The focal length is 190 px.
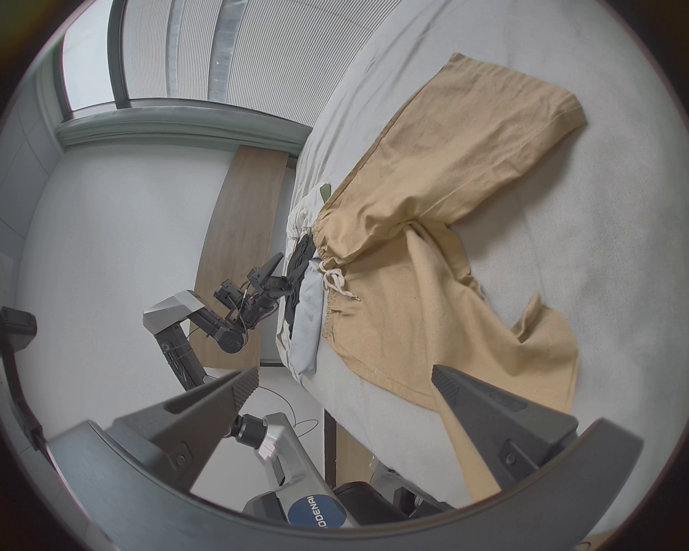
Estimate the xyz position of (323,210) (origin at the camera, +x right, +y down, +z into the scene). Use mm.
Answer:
(-54, -173, 466)

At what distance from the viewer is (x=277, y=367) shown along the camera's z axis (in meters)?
1.019

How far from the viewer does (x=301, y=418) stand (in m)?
1.021

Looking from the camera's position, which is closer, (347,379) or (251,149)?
(347,379)

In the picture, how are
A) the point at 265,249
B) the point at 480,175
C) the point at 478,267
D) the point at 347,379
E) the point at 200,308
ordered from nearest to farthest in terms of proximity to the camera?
the point at 480,175 → the point at 478,267 → the point at 347,379 → the point at 200,308 → the point at 265,249

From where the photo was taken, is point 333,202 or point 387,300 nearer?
point 387,300

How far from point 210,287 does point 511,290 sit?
114.4 cm

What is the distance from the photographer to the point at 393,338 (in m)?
0.231

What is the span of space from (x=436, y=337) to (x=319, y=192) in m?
0.523

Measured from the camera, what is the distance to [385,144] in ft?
0.930

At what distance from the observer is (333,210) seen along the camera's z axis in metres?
0.445

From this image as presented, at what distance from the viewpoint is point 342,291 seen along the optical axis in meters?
0.346

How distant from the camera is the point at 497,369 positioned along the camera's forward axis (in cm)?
11.4

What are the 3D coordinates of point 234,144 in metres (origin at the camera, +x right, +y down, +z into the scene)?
(-0.803, -0.970, 1.057)

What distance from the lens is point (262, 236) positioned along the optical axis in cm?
104.7

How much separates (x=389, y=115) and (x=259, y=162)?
121.8 cm

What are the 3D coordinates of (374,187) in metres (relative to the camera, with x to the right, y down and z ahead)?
(0.053, -0.159, 0.309)

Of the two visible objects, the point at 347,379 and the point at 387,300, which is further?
the point at 347,379

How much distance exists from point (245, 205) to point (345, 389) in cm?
116.2

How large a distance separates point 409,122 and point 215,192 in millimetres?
1289

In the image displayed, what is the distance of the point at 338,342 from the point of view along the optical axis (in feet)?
1.097

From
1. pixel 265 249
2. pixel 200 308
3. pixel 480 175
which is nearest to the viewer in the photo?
pixel 480 175

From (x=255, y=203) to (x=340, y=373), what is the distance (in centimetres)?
113.2
